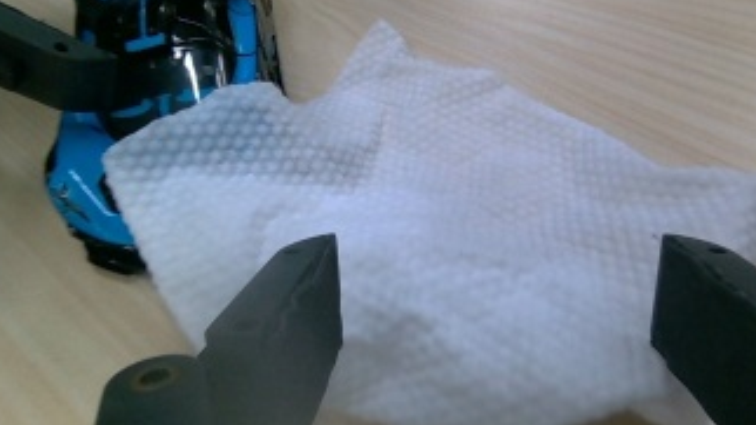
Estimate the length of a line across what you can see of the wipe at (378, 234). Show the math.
Real span ≈ 12.5 cm
Opposite edges: (135, 136), (648, 344)
Span in the image = √((648 - 135)² + (344 - 136)²) = 554 px
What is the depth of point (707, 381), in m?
0.079
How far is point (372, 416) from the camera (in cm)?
10.6
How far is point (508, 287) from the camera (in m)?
0.106
